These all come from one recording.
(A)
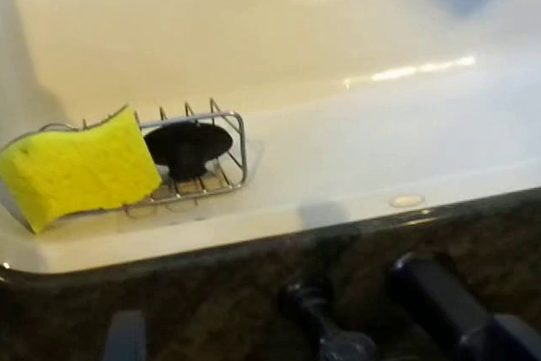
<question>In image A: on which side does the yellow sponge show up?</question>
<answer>Left</answer>
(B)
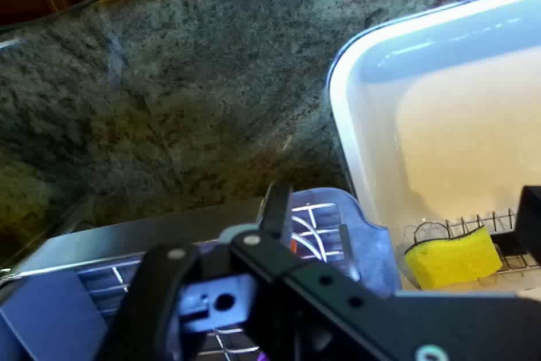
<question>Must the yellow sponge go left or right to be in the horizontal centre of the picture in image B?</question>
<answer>Left</answer>
